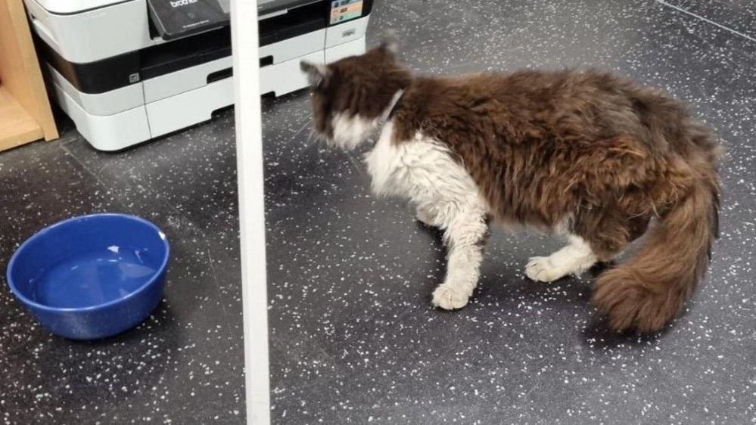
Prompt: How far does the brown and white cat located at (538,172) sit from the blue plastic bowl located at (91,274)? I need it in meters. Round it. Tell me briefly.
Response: Just about 0.6 m.

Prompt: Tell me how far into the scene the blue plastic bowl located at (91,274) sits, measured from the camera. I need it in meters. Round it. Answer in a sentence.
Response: Its depth is about 1.4 m.

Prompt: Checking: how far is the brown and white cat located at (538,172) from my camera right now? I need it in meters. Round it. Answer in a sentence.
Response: The camera is 1.3 m from the brown and white cat located at (538,172).

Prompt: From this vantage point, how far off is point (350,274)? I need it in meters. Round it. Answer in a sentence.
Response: I'd estimate 1.4 m.

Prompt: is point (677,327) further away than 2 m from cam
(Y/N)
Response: N

